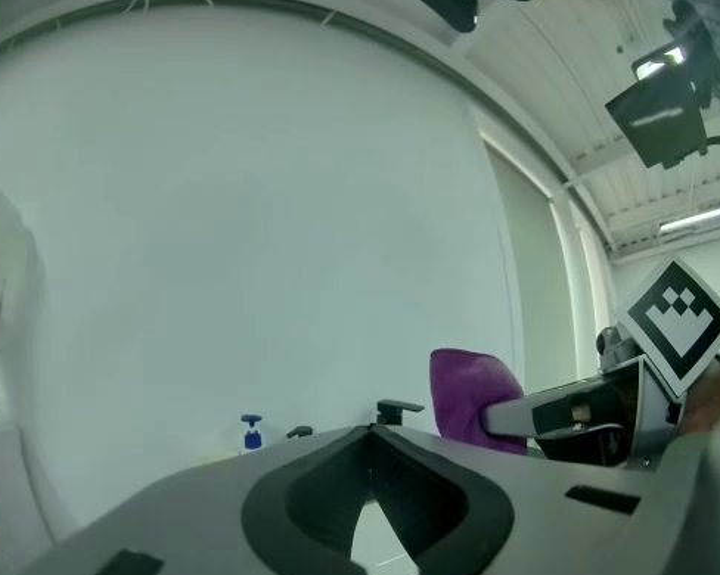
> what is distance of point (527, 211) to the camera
1.572m
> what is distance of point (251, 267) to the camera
0.451m
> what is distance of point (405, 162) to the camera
0.742m
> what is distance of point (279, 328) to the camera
0.445m
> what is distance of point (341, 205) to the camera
0.584m
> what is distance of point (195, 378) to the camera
0.351m
